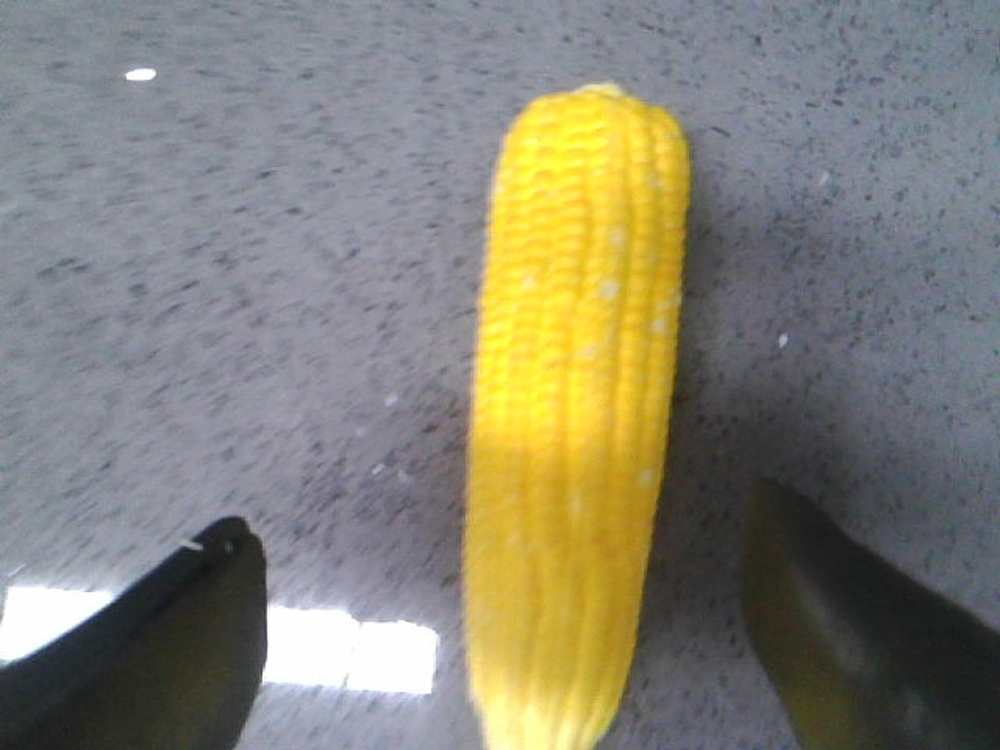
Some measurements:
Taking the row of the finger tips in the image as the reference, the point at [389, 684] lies below it.
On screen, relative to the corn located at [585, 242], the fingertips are lower.
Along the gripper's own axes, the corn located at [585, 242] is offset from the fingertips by 1.7 cm to the right, 3.3 cm up and 8.1 cm forward.
